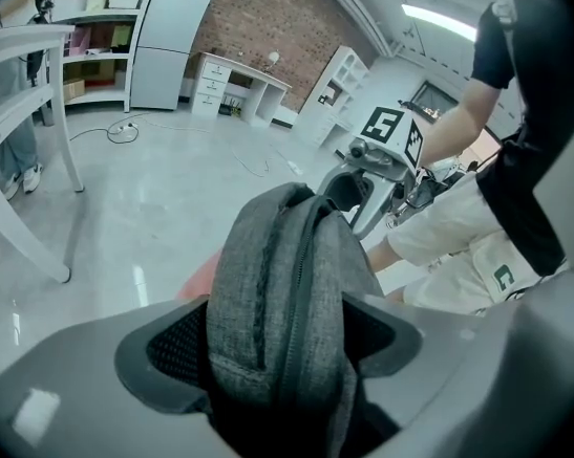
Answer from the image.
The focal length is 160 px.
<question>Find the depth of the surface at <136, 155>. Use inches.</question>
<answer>~29.6 in.</answer>
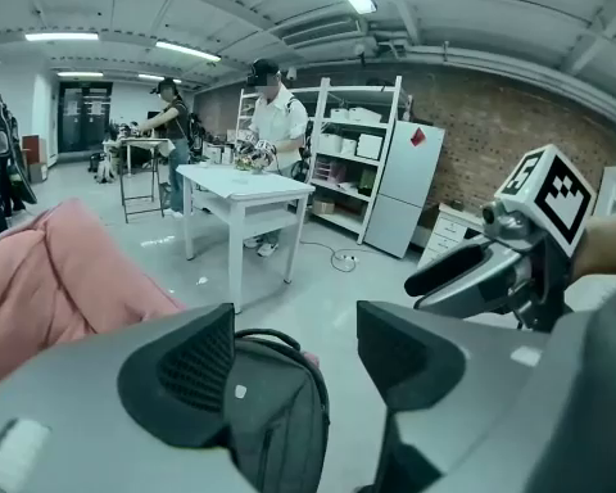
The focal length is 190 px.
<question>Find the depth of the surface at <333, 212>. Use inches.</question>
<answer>~105.8 in.</answer>
